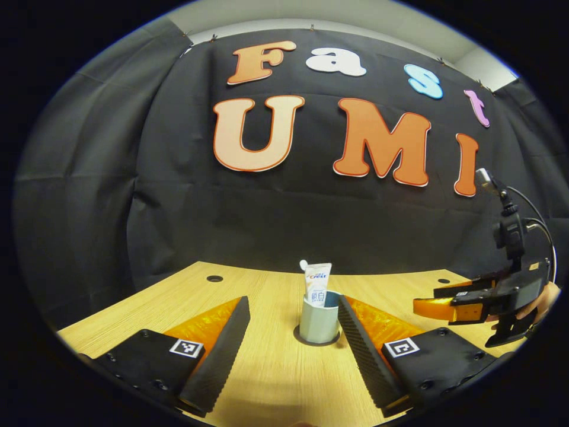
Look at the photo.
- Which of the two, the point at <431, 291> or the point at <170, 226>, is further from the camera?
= point at <170, 226>
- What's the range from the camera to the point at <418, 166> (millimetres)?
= 576
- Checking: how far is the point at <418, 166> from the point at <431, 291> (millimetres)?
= 538
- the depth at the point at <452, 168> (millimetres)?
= 552
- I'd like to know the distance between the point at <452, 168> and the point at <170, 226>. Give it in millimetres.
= 1201
